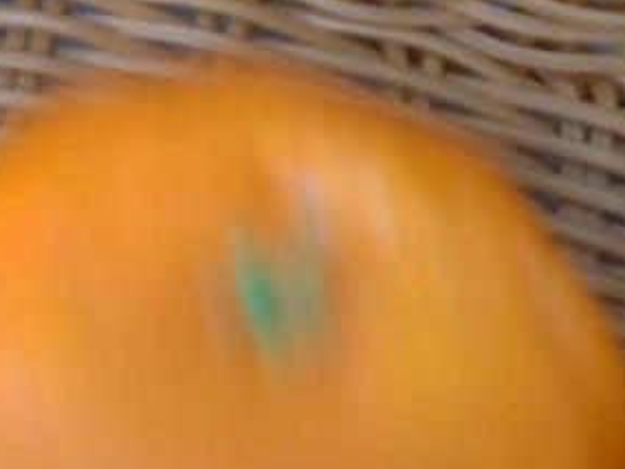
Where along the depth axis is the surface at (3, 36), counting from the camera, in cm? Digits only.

17.1

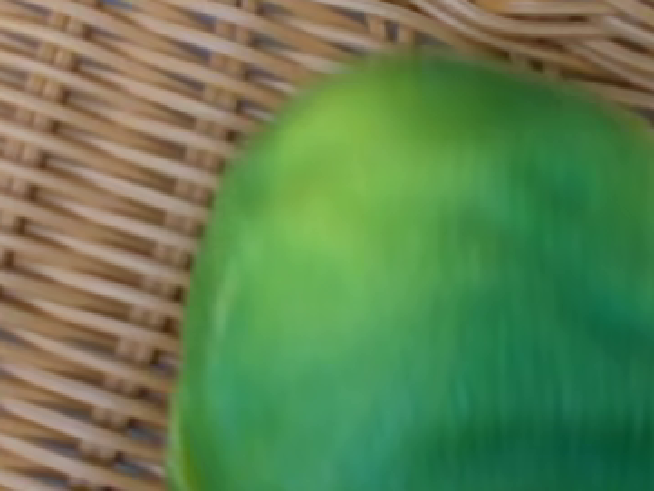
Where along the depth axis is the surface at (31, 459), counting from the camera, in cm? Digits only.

16.5

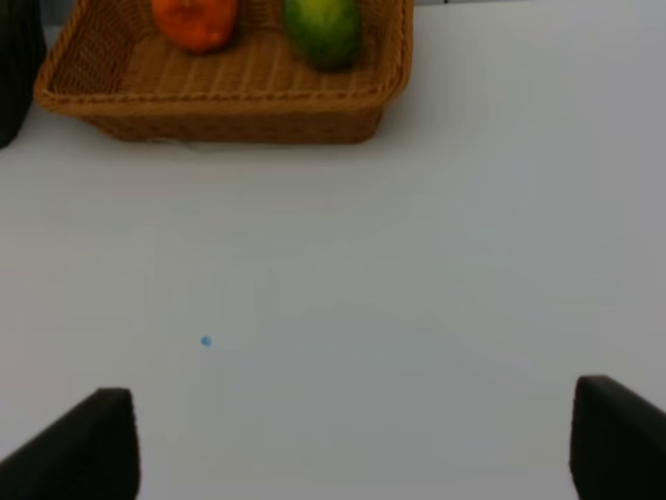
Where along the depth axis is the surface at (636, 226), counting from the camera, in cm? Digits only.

43.6

